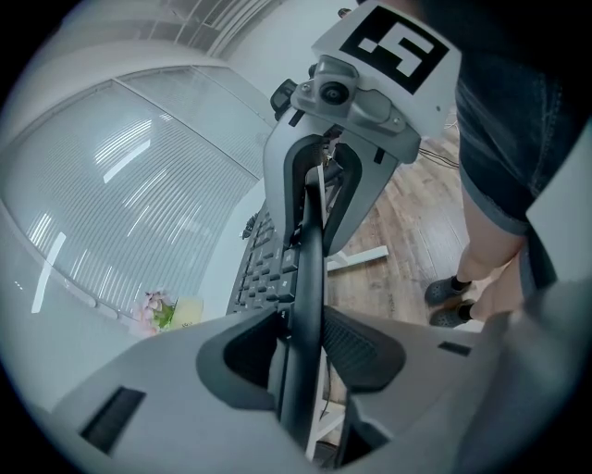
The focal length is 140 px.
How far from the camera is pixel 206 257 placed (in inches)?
22.60

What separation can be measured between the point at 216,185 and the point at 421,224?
1239 millimetres

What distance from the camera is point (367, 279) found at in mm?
784

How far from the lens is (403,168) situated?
92.7 centimetres

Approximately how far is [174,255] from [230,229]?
0.27m

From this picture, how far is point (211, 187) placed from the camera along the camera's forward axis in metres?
0.68

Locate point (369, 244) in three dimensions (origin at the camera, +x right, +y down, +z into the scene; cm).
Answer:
(50.1, 4.5, 88.6)

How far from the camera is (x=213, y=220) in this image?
25.46 inches

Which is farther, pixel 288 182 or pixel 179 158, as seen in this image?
pixel 179 158

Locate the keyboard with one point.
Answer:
[309, 268]

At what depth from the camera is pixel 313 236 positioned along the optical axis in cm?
12.1

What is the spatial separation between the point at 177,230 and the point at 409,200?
4.474ft

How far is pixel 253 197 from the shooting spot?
55.8 centimetres

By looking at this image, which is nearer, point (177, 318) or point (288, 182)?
point (288, 182)

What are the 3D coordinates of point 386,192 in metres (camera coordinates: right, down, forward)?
(0.718, -0.369, 0.970)

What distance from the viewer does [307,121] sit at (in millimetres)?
99

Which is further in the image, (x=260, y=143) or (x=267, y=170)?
(x=260, y=143)

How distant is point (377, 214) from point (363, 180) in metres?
1.01
